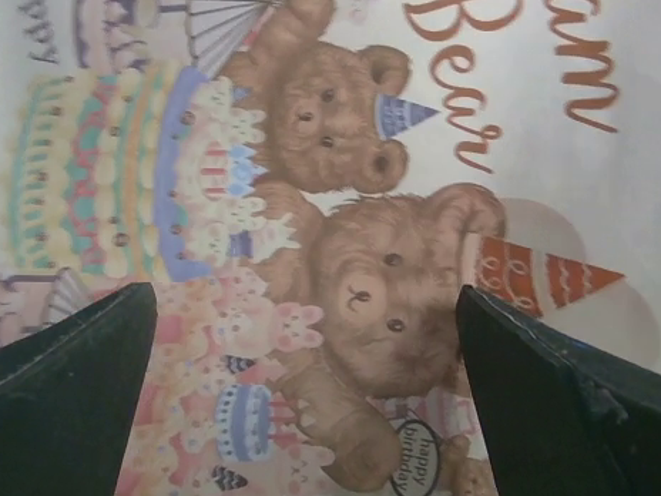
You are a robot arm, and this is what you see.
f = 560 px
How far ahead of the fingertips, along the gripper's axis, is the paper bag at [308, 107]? The paper bag at [308, 107] is 6.2 cm ahead.
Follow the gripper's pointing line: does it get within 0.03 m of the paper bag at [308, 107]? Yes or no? yes
